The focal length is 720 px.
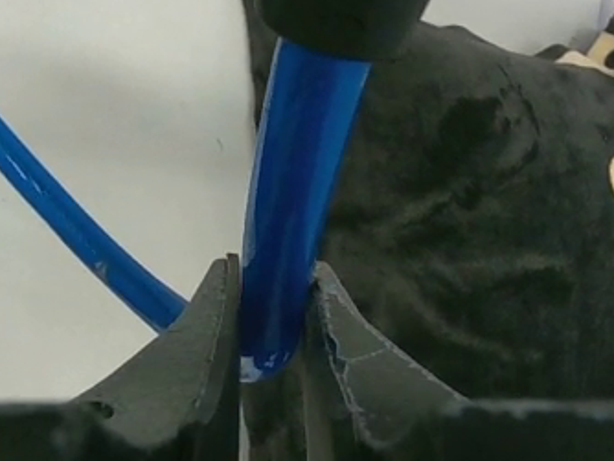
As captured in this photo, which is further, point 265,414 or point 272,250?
point 265,414

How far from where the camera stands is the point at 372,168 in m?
0.440

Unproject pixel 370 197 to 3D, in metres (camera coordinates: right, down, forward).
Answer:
(0.038, -0.021, 0.441)

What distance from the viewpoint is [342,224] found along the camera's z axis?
0.454 metres

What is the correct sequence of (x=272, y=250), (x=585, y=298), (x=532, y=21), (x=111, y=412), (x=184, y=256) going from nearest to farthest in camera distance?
(x=111, y=412) → (x=272, y=250) → (x=585, y=298) → (x=184, y=256) → (x=532, y=21)

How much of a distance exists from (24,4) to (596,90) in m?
0.370

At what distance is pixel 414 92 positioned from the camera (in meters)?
0.430

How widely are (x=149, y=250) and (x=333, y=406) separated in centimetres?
41.4

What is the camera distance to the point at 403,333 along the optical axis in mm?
423

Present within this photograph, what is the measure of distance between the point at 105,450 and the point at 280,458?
44.1 centimetres

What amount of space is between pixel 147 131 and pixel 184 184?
45 millimetres

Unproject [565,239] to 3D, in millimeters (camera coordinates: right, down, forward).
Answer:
(147, 5, 413)

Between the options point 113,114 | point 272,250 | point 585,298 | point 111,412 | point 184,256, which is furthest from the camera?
point 184,256

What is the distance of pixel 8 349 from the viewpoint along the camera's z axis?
438 millimetres

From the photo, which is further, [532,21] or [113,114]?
[532,21]

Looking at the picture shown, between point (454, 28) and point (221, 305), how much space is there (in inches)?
19.25

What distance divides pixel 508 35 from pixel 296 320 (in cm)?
56.9

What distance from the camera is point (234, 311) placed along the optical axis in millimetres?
115

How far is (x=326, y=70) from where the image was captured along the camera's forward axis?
0.098 metres

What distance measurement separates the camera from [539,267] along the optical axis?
40.8 centimetres

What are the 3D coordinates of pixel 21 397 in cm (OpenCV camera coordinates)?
(-17.8, 10.4, 44.6)

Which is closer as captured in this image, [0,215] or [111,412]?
[111,412]

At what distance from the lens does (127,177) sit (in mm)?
465
